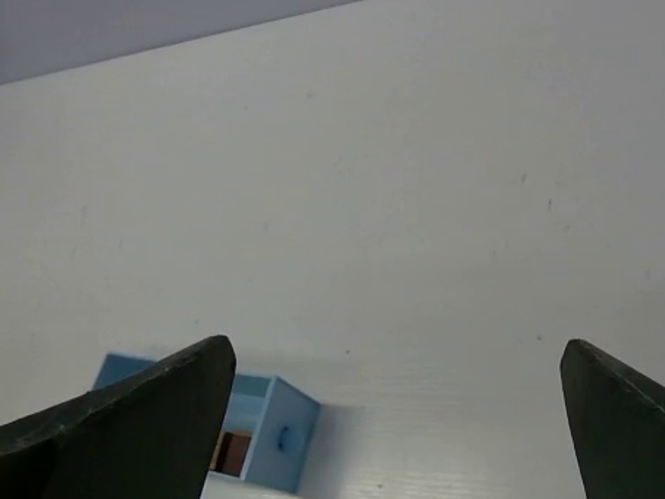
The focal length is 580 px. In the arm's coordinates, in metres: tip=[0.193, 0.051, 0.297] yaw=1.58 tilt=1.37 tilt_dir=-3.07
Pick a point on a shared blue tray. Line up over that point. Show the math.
Shared blue tray: pixel (267, 408)
Spot straight below the gripper: (541, 498)
Error right in the picture ≈ -0.173 m
Error up in the picture ≈ 0.055 m
Picture right, in the arm's axes = (cos(yaw), sin(yaw)) = (cos(1.58), sin(1.58)) = (-0.009, 1.000)
Picture up, in the arm's axes = (-sin(yaw), cos(yaw)) = (-1.000, -0.009)
Move = error right × picture right + error up × picture up = -0.173 × (-0.009, 1.000) + 0.055 × (-1.000, -0.009) = (-0.053, -0.173) m
Target = tip + move = (0.193, 0.051) + (-0.053, -0.173) = (0.140, -0.122) m
Length of the move = √((-0.053)² + (-0.173)²) = 0.181 m
Lined up to begin with (within 0.02 m)? 0.181 ≥ 0.02, so no
